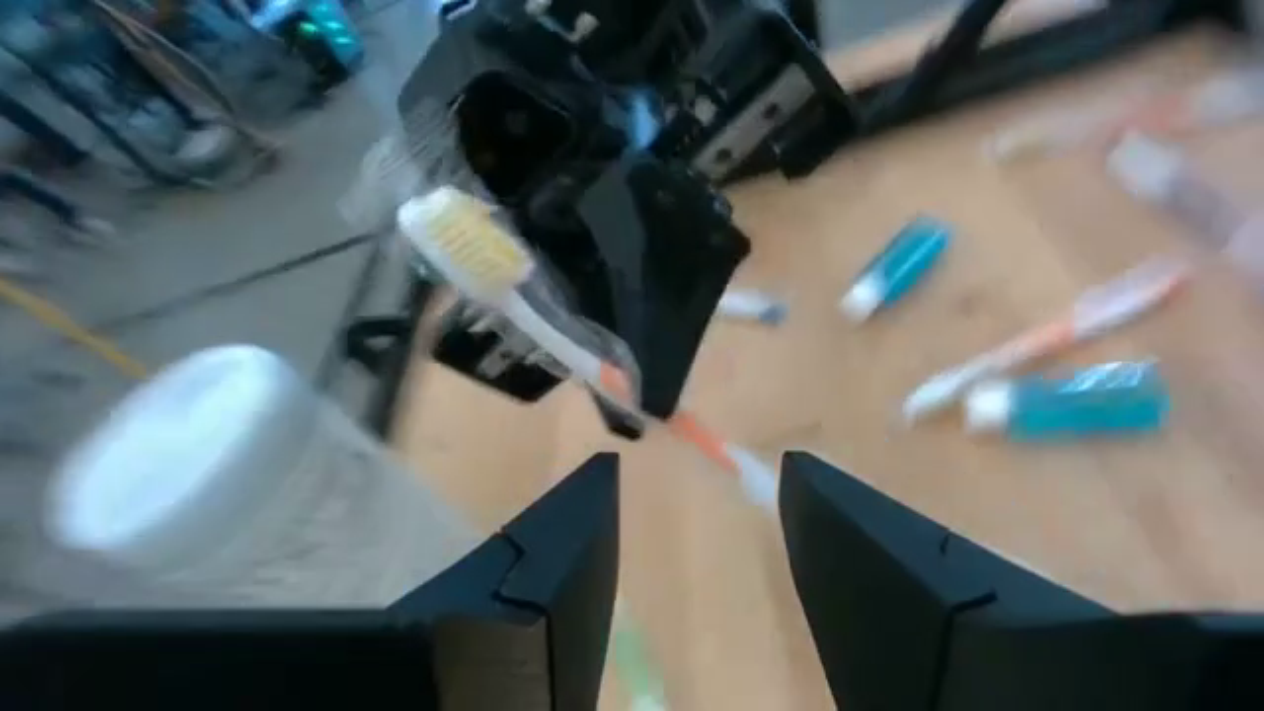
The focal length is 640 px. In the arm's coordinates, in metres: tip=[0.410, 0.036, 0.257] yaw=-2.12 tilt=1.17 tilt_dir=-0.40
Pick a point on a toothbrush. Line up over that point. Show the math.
Toothbrush: pixel (471, 249)
Where the gripper would land: below the picture
Offset right in the picture ≈ -0.041 m
Offset up in the picture ≈ 0.053 m
Picture right, in the arm's axes = (cos(yaw), sin(yaw)) = (cos(-2.12), sin(-2.12)) = (-0.522, -0.853)
Picture up, in the arm's axes = (-sin(yaw), cos(yaw)) = (0.853, -0.522)
Move = offset right × picture right + offset up × picture up = -0.041 × (-0.522, -0.853) + 0.053 × (0.853, -0.522) = (0.067, 0.007) m
Goal = tip + move = (0.410, 0.036) + (0.067, 0.007) = (0.477, 0.043) m
Distance to move = √(0.067² + 0.007²) = 0.067 m
Lined up before moving (within 0.02 m)? 0.067 ≥ 0.02, so no
